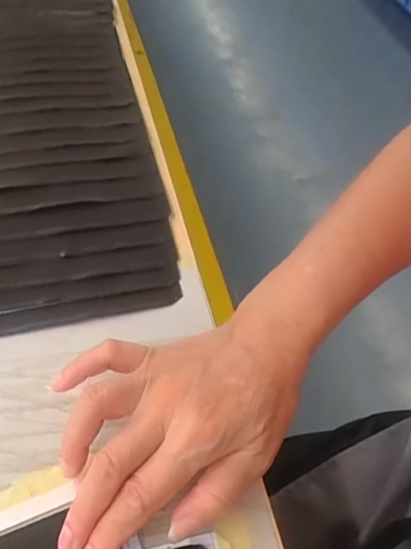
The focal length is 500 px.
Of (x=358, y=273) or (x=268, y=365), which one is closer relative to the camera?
(x=268, y=365)

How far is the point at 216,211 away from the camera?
1569 mm

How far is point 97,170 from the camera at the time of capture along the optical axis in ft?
1.384

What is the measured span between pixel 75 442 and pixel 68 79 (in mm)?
367

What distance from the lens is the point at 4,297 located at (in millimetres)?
345

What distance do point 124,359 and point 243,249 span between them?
4.464 ft

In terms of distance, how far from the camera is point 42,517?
0.872 feet

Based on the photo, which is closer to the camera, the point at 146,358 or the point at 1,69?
the point at 146,358

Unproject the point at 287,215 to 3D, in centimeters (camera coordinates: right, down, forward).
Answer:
(25.3, -18.0, 156.4)

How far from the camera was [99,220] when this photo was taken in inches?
15.32

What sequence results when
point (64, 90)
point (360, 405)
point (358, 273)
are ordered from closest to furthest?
point (358, 273)
point (64, 90)
point (360, 405)

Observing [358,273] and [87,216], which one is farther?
[87,216]

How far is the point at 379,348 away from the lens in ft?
3.958

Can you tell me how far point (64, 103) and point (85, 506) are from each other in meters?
0.361

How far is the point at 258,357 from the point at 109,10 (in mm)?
475

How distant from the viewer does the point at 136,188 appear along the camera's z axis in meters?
0.414

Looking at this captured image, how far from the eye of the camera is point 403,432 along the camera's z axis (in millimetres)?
428

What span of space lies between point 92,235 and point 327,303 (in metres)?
0.184

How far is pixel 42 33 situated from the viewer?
1.754 feet

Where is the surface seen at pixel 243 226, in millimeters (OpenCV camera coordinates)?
(117, -149, 1583)

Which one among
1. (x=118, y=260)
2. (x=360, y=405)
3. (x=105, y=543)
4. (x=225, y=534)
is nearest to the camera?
(x=105, y=543)

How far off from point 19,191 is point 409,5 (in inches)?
84.68

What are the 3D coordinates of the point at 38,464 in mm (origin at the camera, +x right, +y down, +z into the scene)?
(-98, 111, 286)
